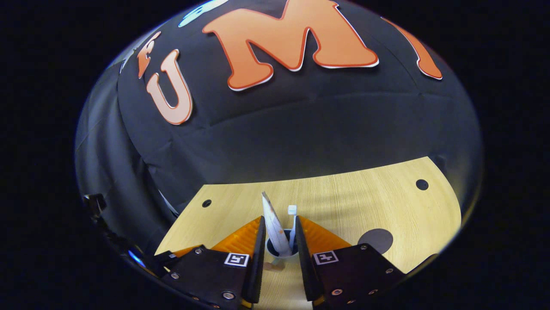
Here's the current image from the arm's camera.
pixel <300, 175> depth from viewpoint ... 0.503 m.
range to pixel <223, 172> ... 0.571 m.
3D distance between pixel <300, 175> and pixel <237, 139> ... 0.269 m.
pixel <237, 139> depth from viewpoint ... 0.438 m.
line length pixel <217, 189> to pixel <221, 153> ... 0.238 m.
